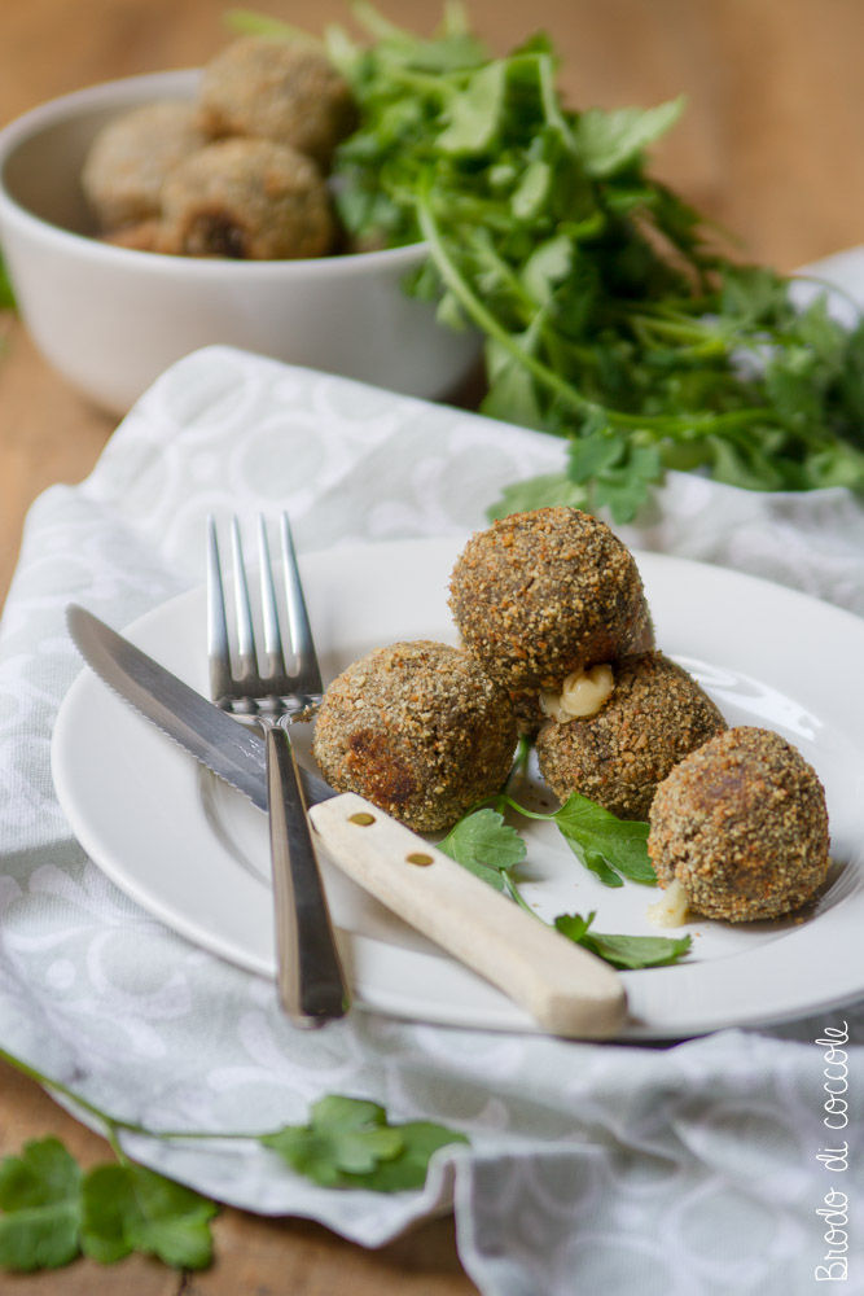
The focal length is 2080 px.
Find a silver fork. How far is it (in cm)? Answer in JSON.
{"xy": [285, 795], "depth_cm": 52.2}
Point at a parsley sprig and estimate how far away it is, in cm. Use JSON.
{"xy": [593, 852], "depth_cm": 53.5}
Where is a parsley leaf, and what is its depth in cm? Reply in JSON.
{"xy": [360, 1147], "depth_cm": 46.0}
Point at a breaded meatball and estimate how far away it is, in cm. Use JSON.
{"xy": [548, 600], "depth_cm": 54.1}
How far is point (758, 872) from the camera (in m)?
0.504
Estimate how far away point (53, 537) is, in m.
0.697
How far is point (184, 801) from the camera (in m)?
0.534
